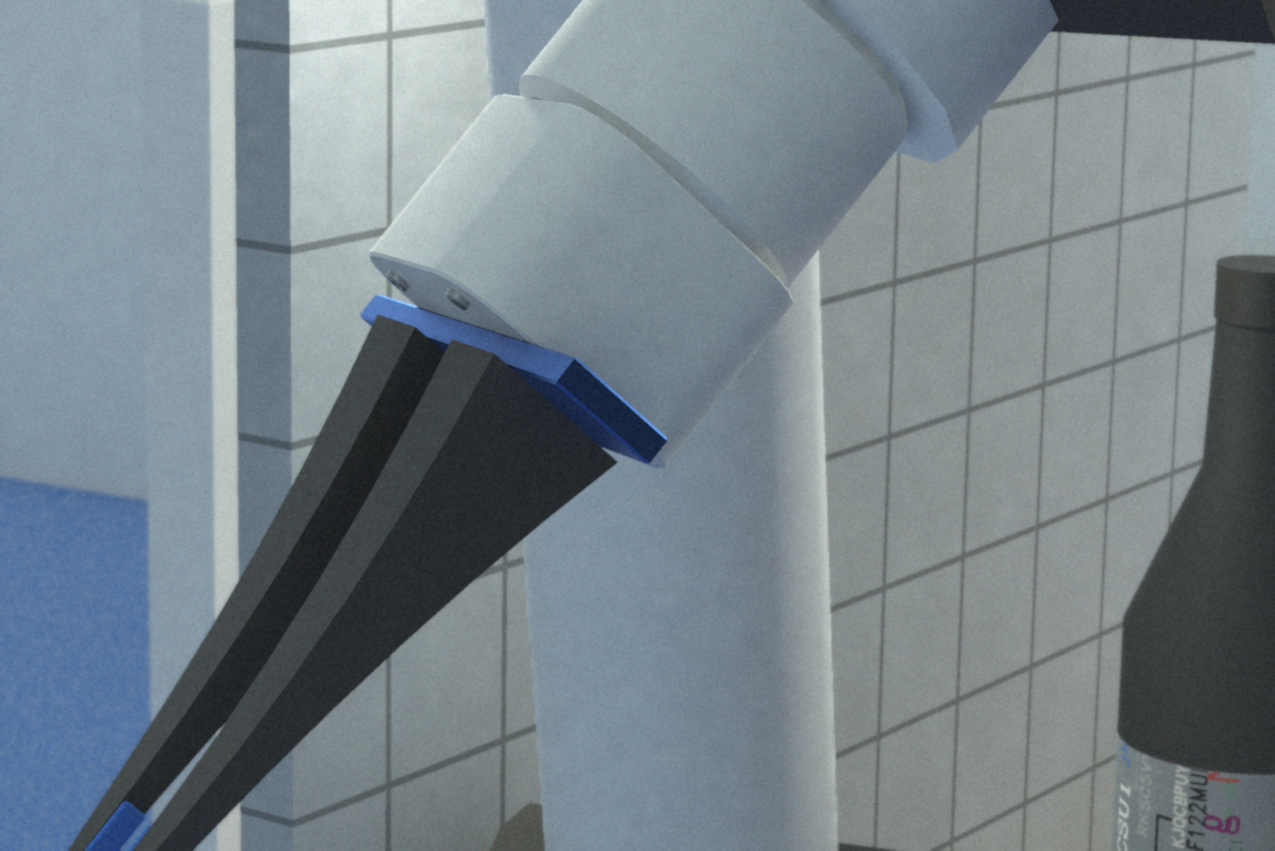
Prompt: What depth does the camera see the point at (188, 696) at?
A) 174.9cm
B) 67.5cm
C) 281.5cm
D) 108.7cm
Response: B) 67.5cm

Prompt: distance camera the point at (62, 727)
A) 626.5cm
B) 315.1cm
C) 223.4cm
D) 444.3cm
Response: D) 444.3cm

Prompt: Kindly provide the distance between the point at (1133, 812) and the point at (526, 810).
A) 72.9cm
B) 19.6cm
C) 37.8cm
D) 140.7cm
Response: B) 19.6cm

Prompt: Which has the larger depth value, the point at (78, 616) or the point at (1150, 811)?
A) the point at (1150, 811)
B) the point at (78, 616)
Response: B) the point at (78, 616)

Prompt: How far does the point at (1133, 812) lie from the point of view of this shot?
A) 111.4cm
B) 65.3cm
Response: A) 111.4cm

Prompt: Who's closer to the camera, the point at (849, 794) or the point at (526, 810)?
A) the point at (849, 794)
B) the point at (526, 810)
Response: B) the point at (526, 810)

Prompt: For the log: distance between the point at (849, 794) and the point at (1150, 811)?
A) 28.5cm
B) 44.4cm
C) 69.2cm
D) 18.2cm
Response: D) 18.2cm

Prompt: Please give distance of the point at (188, 696) from the point at (62, 727).
A) 383.4cm
B) 195.3cm
Response: A) 383.4cm

